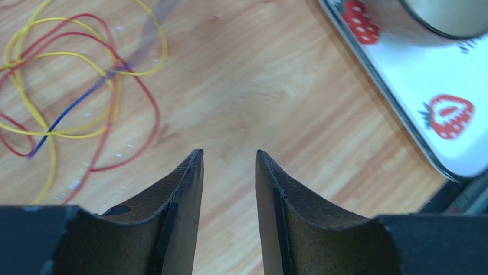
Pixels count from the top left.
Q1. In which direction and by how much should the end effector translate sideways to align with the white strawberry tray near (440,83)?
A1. right 8.6in

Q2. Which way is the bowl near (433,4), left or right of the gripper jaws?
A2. right

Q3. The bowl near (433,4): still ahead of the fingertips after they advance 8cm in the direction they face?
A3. yes

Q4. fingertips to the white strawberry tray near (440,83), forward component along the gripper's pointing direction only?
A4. approximately 5.5in

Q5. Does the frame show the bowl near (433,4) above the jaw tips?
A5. yes

